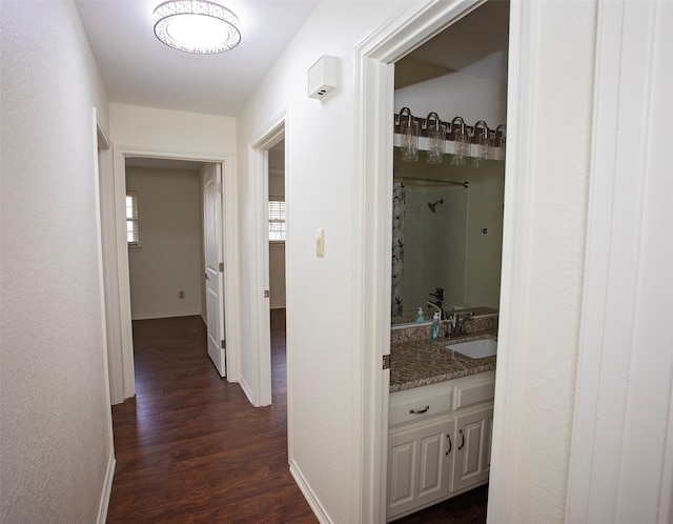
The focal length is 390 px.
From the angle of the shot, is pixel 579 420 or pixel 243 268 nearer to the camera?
pixel 579 420

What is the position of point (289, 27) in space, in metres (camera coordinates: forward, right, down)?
(1.98, -0.24, -1.18)

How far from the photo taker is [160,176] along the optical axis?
20.6ft

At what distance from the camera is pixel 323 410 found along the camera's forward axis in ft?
6.31

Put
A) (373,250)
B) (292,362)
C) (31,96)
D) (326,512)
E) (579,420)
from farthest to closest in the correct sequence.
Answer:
(292,362), (326,512), (373,250), (31,96), (579,420)

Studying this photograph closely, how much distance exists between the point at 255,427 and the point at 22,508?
2.08m

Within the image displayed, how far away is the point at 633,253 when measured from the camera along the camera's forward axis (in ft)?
2.04

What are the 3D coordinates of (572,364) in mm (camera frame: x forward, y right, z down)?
(750, 452, 196)

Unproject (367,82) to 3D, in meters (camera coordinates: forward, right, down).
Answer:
(1.44, 0.11, -0.66)

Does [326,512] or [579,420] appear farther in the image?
[326,512]

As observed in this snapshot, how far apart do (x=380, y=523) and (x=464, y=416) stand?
2.05ft

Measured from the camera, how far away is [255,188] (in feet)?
9.82

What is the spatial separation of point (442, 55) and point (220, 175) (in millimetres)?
2170

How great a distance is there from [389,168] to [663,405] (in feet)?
3.63

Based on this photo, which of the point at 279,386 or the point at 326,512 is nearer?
the point at 326,512

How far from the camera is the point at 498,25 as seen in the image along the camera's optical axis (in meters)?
1.88

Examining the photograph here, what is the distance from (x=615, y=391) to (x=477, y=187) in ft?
7.41

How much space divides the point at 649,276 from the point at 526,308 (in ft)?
0.85

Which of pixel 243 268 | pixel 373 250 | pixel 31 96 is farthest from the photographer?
pixel 243 268

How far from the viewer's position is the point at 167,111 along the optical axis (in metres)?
3.26

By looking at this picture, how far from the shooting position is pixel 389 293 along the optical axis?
1551 millimetres

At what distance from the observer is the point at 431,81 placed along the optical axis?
231 cm

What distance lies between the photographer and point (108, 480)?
7.05 ft
